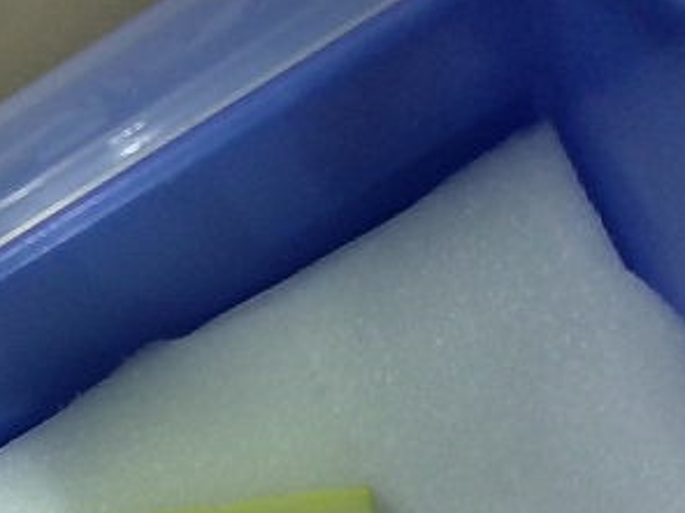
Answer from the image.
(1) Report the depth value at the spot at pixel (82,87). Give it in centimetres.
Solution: 18.9cm
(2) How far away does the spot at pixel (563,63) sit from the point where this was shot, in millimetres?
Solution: 185mm
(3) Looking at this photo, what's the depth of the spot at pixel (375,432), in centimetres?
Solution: 20.1cm
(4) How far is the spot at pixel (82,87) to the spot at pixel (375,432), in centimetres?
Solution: 8.3cm
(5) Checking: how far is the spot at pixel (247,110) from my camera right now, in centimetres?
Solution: 16.9cm
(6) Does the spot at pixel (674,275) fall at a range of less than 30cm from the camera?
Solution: Yes
